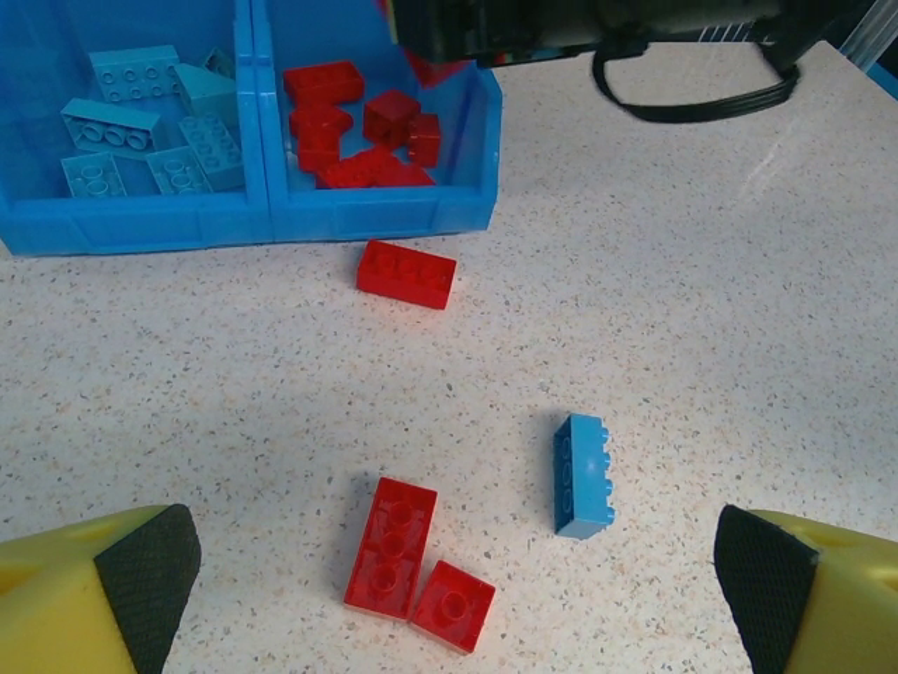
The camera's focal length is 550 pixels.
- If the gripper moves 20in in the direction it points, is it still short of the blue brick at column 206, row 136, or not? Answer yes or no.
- No.
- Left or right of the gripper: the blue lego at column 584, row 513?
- Right.
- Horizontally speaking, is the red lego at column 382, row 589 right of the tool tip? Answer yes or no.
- No.
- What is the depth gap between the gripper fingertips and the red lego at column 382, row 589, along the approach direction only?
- Around 11.0cm.
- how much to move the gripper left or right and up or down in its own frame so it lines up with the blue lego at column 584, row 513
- Right 6.8cm, down 14.2cm.
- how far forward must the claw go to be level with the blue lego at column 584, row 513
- Around 14.9cm.
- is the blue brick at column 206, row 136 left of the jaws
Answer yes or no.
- Yes.
